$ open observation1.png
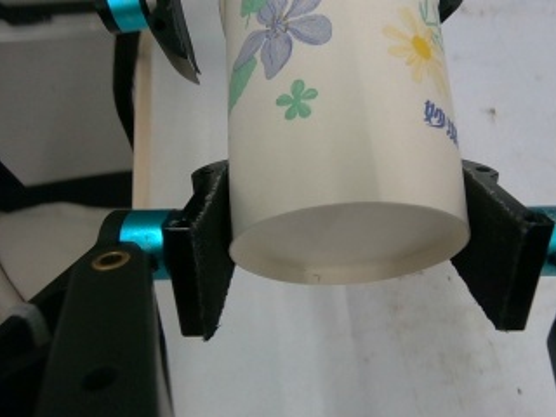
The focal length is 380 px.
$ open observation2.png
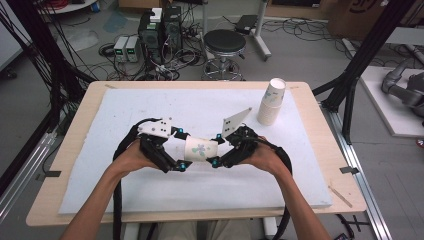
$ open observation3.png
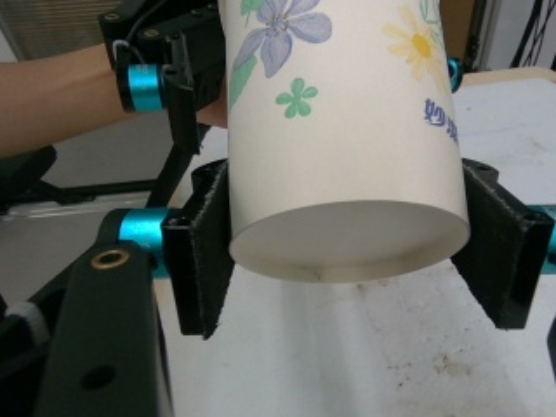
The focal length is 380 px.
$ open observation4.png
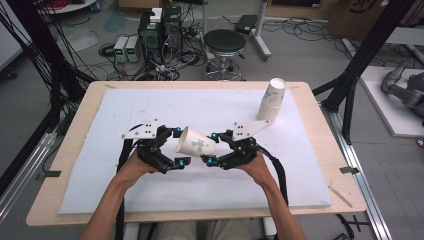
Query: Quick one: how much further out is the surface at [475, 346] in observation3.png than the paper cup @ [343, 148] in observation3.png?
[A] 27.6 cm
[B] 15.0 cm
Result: B
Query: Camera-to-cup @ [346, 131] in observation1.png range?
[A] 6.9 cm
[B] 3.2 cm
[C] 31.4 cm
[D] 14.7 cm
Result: A
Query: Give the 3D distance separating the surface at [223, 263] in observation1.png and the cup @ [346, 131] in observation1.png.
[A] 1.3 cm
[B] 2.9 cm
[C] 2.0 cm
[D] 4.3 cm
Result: D
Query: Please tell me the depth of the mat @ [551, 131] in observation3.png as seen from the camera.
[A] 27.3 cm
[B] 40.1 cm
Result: B
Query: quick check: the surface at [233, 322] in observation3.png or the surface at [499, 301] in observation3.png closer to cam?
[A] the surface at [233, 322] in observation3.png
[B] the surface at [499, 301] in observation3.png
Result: B
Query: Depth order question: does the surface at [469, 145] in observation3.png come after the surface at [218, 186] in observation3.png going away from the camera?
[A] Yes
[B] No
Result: A
